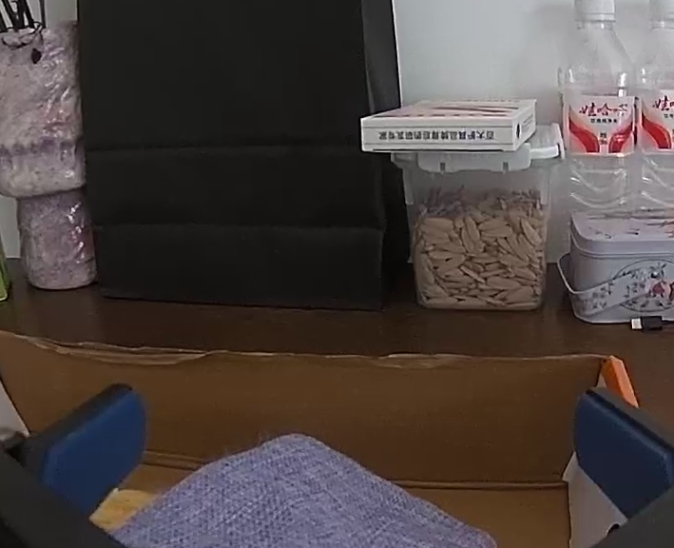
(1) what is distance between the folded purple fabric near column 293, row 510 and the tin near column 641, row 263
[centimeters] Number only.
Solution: 32.5
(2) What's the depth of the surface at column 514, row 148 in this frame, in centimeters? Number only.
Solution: 42.6
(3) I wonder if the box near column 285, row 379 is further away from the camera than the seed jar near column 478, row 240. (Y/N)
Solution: N
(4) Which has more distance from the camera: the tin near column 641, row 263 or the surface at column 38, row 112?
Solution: surface at column 38, row 112
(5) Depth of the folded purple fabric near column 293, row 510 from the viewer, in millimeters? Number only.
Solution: 225
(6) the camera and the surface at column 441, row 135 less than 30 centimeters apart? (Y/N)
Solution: N
